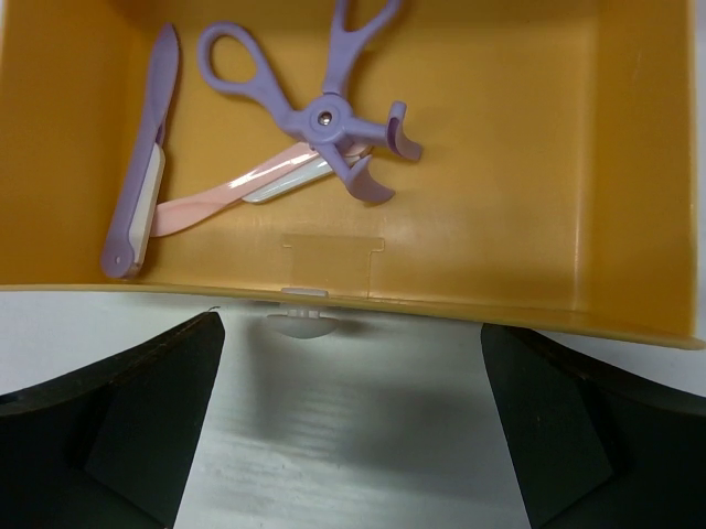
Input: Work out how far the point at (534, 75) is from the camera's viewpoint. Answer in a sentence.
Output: Seen from the camera, the point at (534, 75) lies at a depth of 156 mm.
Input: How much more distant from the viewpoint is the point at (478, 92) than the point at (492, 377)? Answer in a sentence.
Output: The front-to-back separation from the point at (492, 377) back to the point at (478, 92) is 22 mm.
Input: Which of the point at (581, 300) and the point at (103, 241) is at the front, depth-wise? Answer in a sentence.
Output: Comparing the point at (581, 300) with the point at (103, 241), the nearer to the camera is the point at (581, 300).
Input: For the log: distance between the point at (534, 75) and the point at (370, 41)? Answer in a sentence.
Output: Measured in 3D, the distance from the point at (534, 75) to the point at (370, 41) is 61 mm.
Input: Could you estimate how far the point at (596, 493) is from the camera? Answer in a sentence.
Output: Along the camera's viewing axis, the point at (596, 493) is 78 mm out.
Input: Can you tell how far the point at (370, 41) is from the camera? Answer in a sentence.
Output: Looking through the camera, the point at (370, 41) is about 158 mm away.
